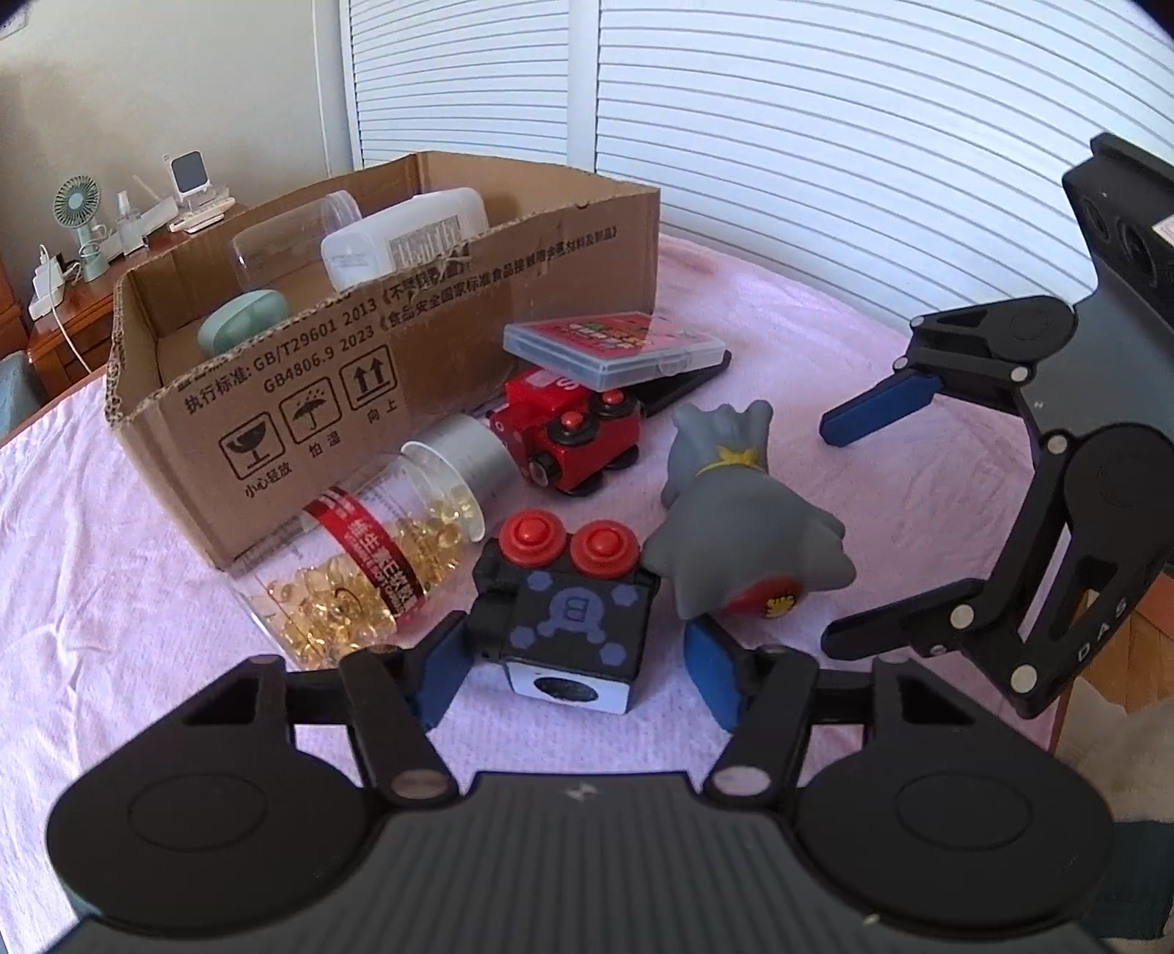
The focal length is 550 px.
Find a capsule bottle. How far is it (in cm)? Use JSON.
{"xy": [366, 565], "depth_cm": 13.5}
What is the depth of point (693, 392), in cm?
25.1
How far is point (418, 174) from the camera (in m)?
0.37
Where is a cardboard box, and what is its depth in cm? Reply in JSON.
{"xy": [366, 366], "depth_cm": 17.8}
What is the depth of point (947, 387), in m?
0.18
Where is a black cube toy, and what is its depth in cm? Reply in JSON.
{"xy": [569, 624], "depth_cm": 13.7}
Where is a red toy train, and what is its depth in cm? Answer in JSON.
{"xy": [573, 434], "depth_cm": 18.7}
